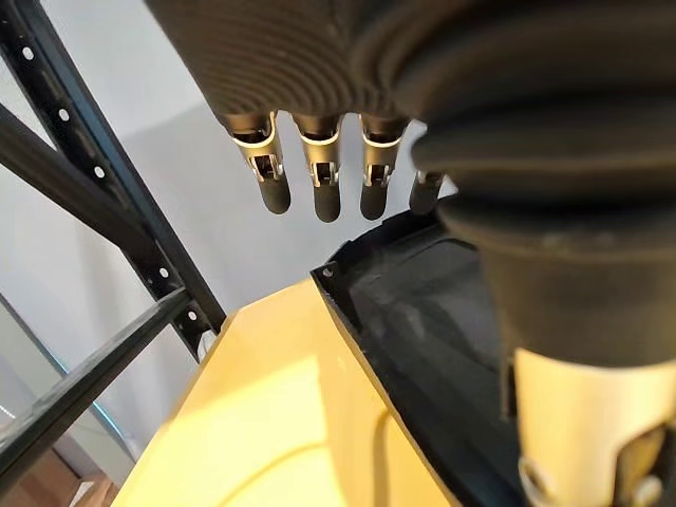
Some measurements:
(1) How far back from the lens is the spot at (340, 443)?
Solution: approx. 14.7 centimeters
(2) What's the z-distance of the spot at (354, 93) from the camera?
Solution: approx. 7.3 centimeters
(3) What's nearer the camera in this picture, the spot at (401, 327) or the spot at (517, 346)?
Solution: the spot at (517, 346)
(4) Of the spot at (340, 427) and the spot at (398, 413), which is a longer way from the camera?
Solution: the spot at (340, 427)
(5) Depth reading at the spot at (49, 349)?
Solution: approx. 64.3 centimeters
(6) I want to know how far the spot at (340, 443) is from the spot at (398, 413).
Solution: approx. 3.4 centimeters
